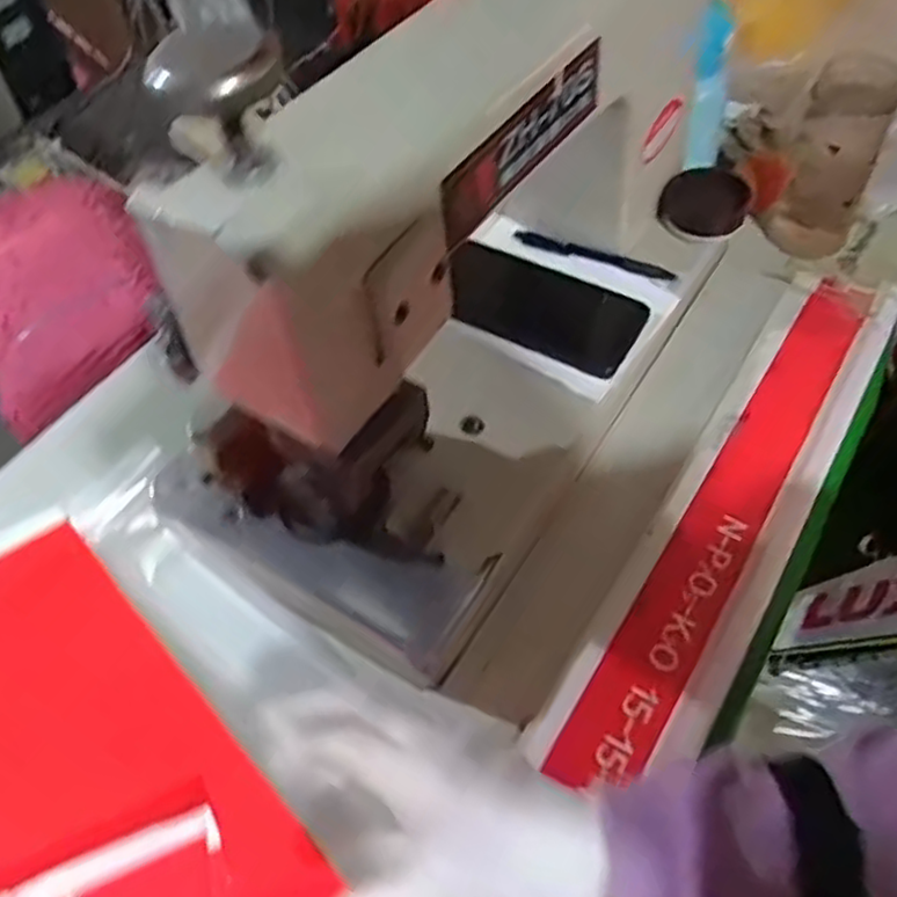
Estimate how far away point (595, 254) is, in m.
0.65
